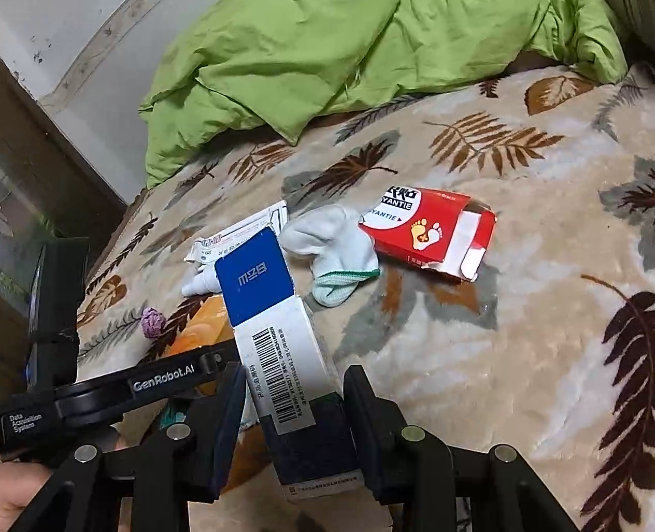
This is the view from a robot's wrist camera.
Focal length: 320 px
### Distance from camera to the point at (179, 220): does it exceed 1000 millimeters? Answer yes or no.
No.

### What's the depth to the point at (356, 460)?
88 millimeters.

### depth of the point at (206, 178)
545 millimeters.

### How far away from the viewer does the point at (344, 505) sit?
132 millimeters.

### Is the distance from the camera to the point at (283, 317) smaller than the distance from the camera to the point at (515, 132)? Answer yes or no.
Yes.

